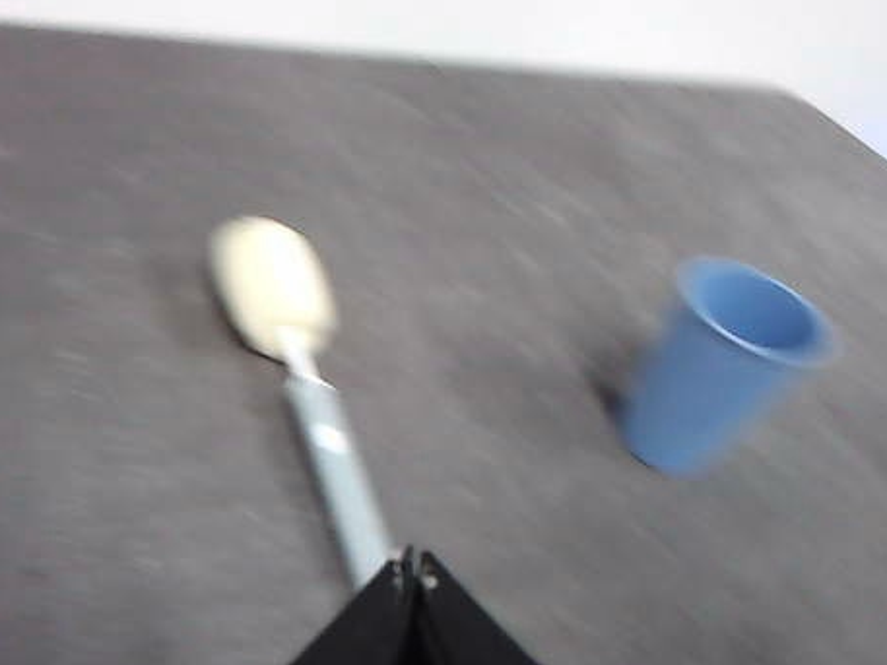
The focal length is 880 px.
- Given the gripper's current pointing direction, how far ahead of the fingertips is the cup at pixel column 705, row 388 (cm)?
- 32.8 centimetres.
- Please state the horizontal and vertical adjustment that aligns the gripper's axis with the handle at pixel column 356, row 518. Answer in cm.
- It's 2.6 centimetres to the left and 12.1 centimetres down in the gripper's frame.
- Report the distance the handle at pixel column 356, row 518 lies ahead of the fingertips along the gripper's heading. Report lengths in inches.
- Estimated 9.8 inches.
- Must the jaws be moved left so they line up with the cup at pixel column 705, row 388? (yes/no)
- no
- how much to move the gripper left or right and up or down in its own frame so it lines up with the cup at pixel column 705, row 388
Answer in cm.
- To center the cup at pixel column 705, row 388 on the tool axis, the gripper moves 15.6 centimetres to the right and 8.5 centimetres down.
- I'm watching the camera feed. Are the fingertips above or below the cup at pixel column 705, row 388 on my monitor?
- The fingertips appear below the cup at pixel column 705, row 388 in the frame.
